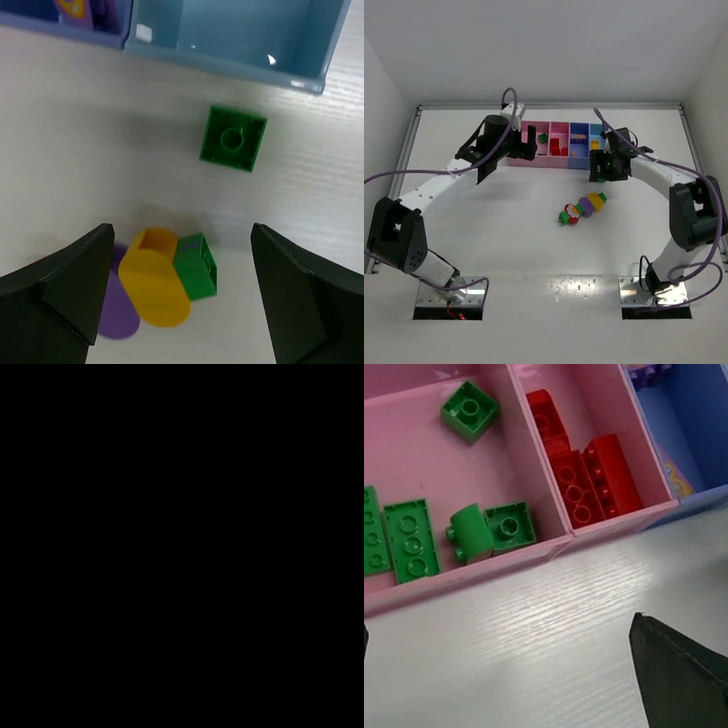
The point at <585, 707> sits 33 centimeters from the camera.
From where the picture was taken, the wide pink bin near <371, 426> is about 35 centimeters away.
The purple-blue bin near <690, 402> has a depth from the camera of 38 centimeters.
